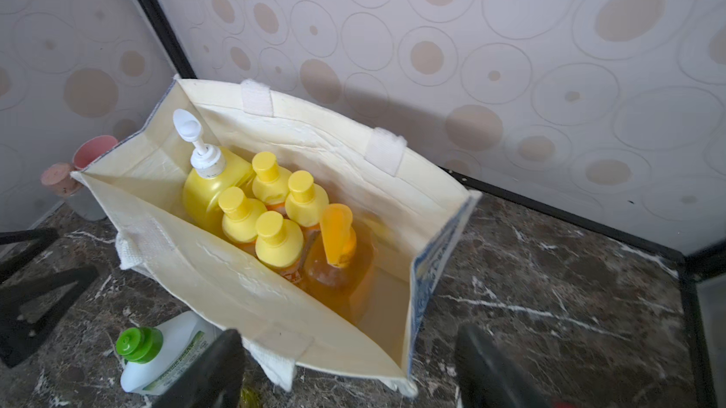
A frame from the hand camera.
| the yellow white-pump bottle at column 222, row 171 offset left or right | 6 inches to the left. |
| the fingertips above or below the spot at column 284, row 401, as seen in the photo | Above. |
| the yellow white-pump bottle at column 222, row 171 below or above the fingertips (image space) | Above. |
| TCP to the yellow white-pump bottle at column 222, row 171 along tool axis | 10 inches. |
